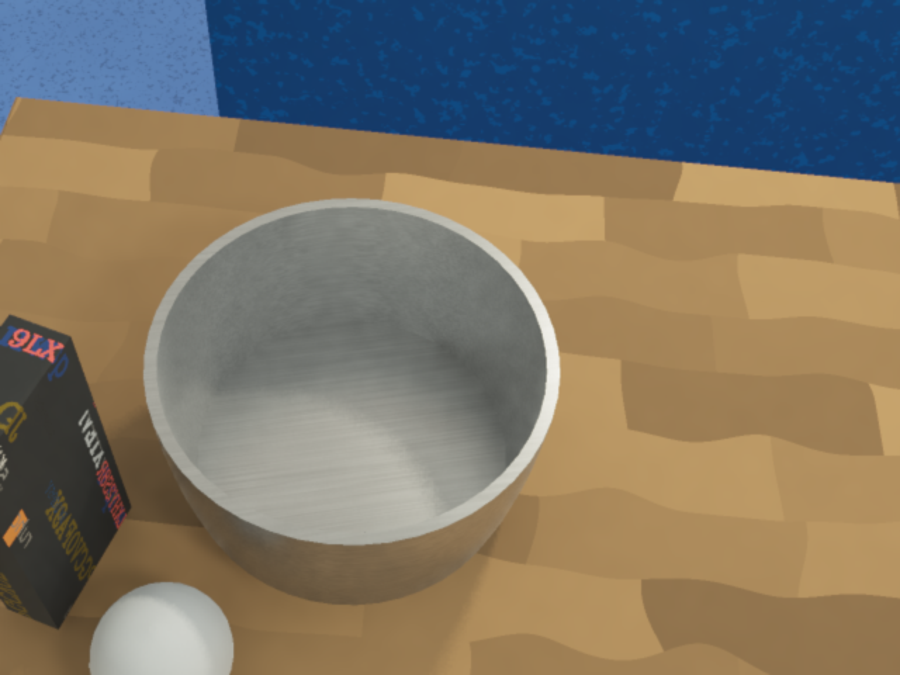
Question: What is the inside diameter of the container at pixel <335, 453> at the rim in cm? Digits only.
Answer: 12

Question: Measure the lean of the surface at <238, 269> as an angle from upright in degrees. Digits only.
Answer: 3

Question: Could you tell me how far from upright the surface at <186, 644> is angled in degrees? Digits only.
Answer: 60

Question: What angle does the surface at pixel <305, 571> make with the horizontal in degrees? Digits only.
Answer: 85

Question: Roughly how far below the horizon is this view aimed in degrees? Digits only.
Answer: 55

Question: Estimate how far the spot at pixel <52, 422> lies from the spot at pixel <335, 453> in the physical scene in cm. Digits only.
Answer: 11

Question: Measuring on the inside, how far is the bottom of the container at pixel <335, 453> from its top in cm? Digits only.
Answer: 6

